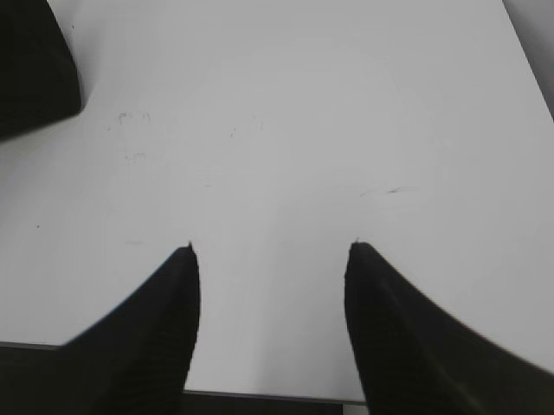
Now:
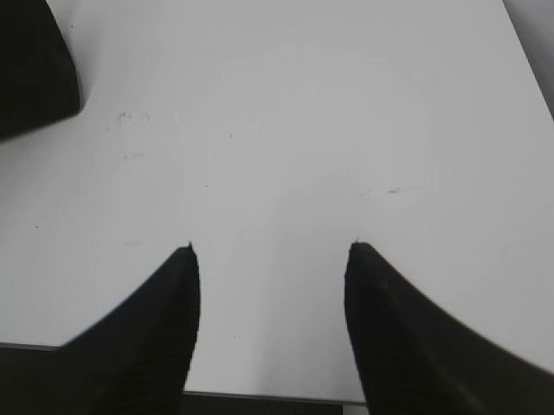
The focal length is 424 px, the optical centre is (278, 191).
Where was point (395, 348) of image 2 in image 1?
on the gripper
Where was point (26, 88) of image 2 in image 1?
[27, 88]
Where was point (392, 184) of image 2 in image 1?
[392, 185]
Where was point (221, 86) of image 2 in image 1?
[221, 86]
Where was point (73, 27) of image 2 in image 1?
[73, 27]
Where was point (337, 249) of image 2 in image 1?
[337, 250]
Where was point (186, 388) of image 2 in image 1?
[186, 387]
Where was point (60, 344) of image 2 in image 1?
[61, 343]
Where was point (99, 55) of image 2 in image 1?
[99, 55]
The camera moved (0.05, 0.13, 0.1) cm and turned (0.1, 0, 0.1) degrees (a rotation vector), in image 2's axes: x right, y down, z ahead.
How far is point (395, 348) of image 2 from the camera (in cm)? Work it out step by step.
Same point in image 1: it moves with the camera, so can't triangulate
Estimated depth ~ 8.2 cm
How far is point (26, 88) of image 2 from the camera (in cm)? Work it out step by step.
Same point in image 1: (27, 88)
Lens distortion: small
Without the rotation = (27, 88) rotated by (-0.1, 0, -0.1) degrees = (27, 89)
Disparity in x = 27 - 26 = 1 px, too small to triangulate
Estimated depth ~ 41.4 cm
